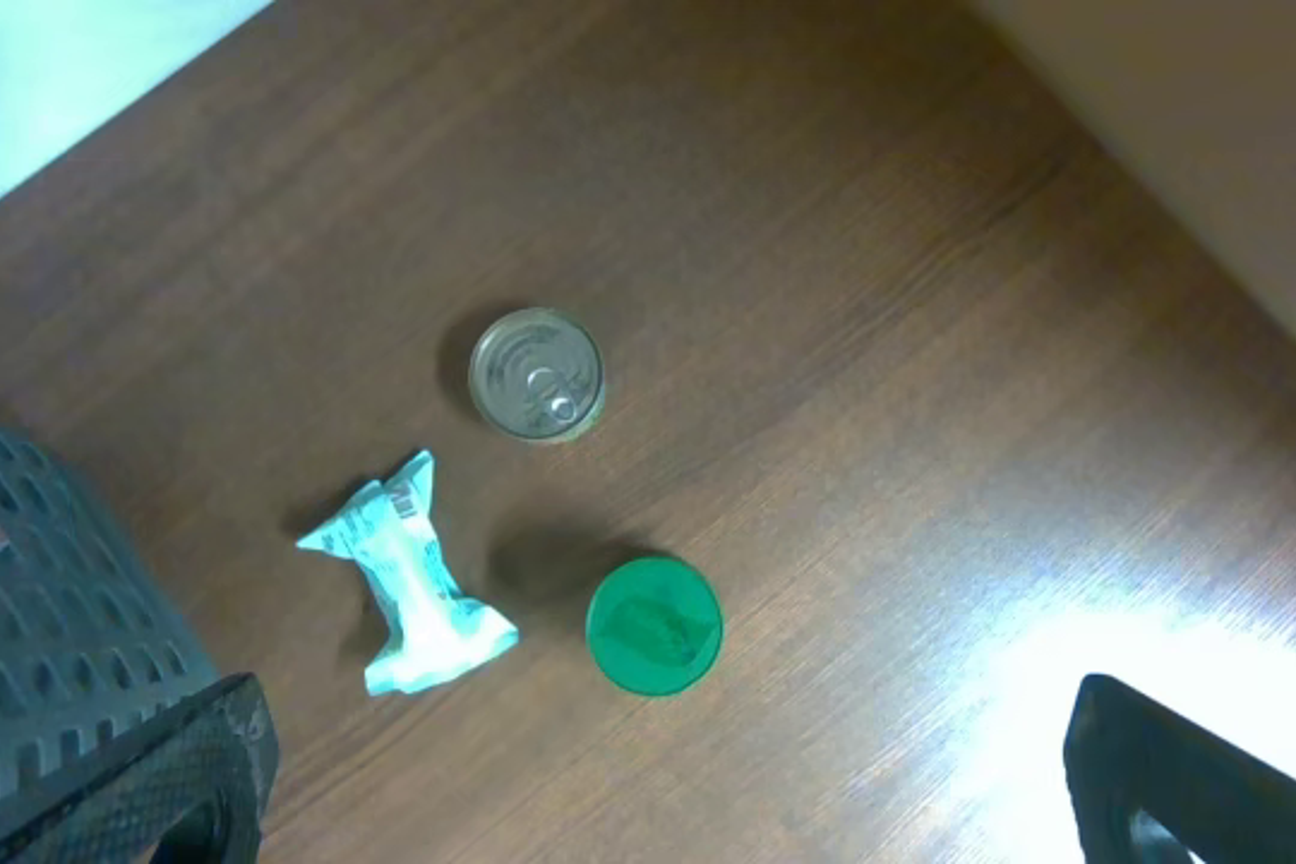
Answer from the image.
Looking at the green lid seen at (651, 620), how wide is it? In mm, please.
I'd estimate 63 millimetres.
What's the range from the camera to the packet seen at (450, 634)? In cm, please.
The packet seen at (450, 634) sits about 41.2 centimetres away.
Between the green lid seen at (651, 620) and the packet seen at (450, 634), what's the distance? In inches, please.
4.6 inches
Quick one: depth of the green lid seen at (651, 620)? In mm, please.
Roughly 370 millimetres from the viewpoint.
